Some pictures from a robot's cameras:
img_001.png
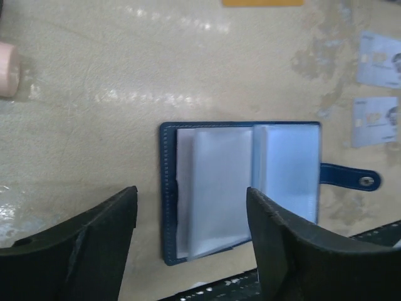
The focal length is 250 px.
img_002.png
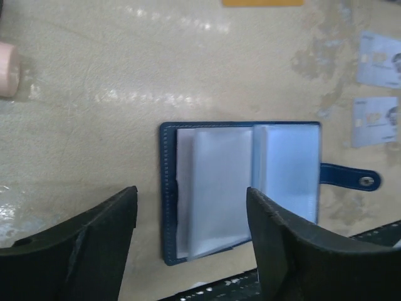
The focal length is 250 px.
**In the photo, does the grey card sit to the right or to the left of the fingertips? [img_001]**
Right.

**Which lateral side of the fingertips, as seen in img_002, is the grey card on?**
Right.

